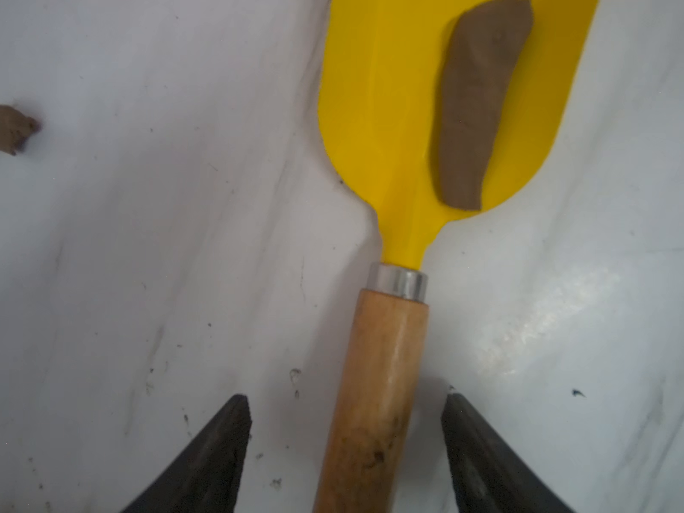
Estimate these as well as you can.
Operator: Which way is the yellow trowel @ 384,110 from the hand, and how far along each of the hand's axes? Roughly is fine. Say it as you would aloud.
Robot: One centimetre to the right, eight centimetres up, three centimetres forward.
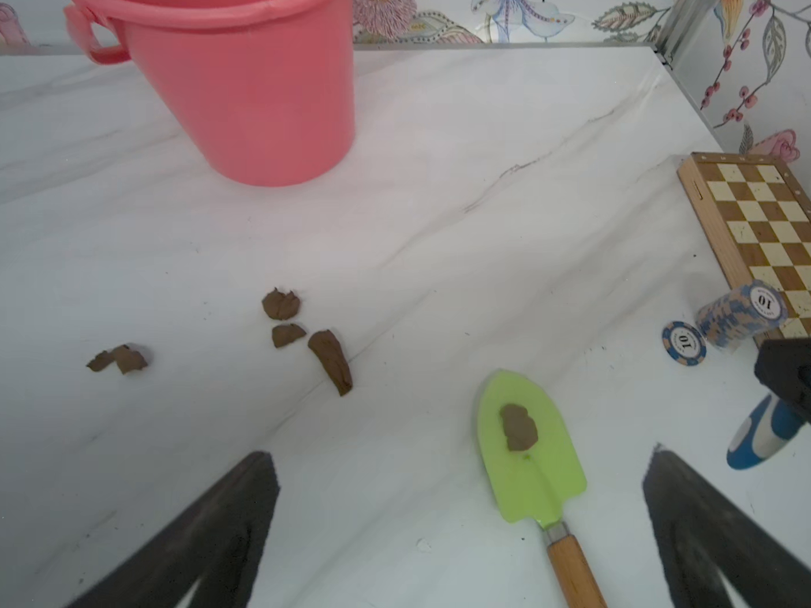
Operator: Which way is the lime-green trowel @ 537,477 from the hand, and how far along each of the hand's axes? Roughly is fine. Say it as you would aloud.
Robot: Six centimetres to the right, eighteen centimetres down, thirteen centimetres forward.
